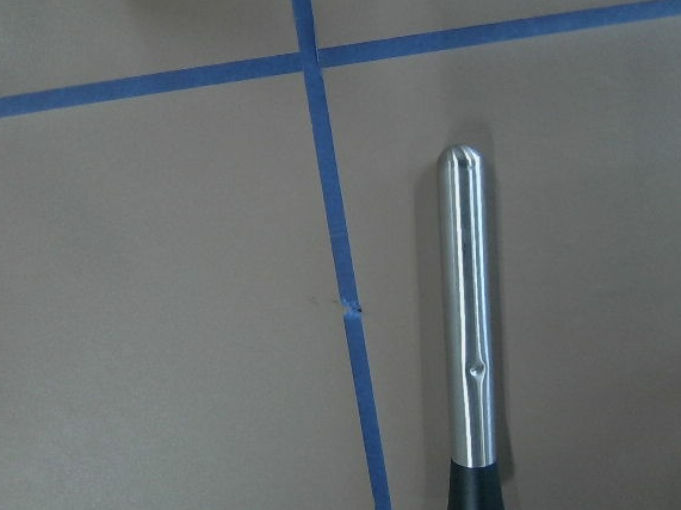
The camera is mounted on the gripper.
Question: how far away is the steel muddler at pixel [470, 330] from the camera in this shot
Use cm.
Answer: 29.8

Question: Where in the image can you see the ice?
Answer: can't see any ice

